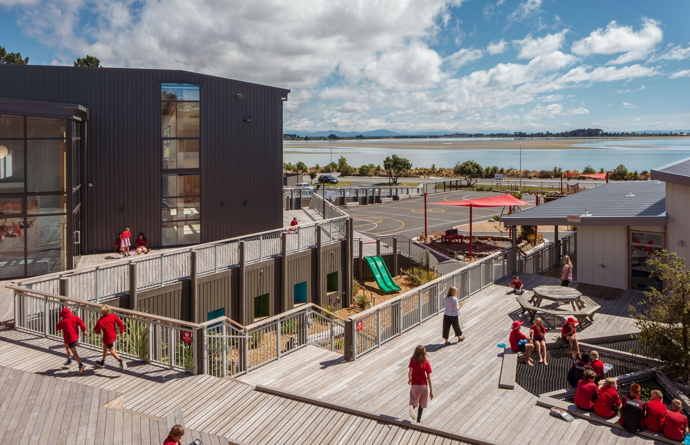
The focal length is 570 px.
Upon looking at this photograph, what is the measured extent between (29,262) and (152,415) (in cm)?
1028

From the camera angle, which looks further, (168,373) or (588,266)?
(588,266)

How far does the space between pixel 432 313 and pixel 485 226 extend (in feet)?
81.6

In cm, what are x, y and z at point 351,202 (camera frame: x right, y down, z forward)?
(58, -179, 5174)

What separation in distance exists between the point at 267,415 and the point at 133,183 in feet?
49.4

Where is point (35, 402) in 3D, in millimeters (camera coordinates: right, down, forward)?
(-4631, 2702, 8502)

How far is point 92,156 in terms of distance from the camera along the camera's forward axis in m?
21.1

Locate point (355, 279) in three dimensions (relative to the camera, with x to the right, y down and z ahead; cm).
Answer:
(50, 273, 2707)

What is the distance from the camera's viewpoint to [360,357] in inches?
478

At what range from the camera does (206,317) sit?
16674 millimetres

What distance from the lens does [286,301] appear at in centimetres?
1986

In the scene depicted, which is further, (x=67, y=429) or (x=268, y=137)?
(x=268, y=137)

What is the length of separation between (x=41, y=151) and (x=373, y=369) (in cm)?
1181

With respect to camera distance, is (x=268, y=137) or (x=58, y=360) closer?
(x=58, y=360)

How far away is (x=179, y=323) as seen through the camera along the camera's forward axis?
10067 millimetres

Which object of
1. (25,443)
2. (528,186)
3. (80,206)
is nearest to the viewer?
(25,443)

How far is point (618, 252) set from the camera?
17.7m

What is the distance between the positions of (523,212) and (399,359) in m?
10.8

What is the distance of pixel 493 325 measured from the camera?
14162 mm

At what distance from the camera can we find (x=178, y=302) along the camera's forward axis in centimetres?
1570

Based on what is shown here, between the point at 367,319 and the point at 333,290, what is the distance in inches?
433

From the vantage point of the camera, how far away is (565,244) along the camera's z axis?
71.9 ft

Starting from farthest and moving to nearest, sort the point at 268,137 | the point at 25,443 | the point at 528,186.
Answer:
the point at 528,186 → the point at 268,137 → the point at 25,443
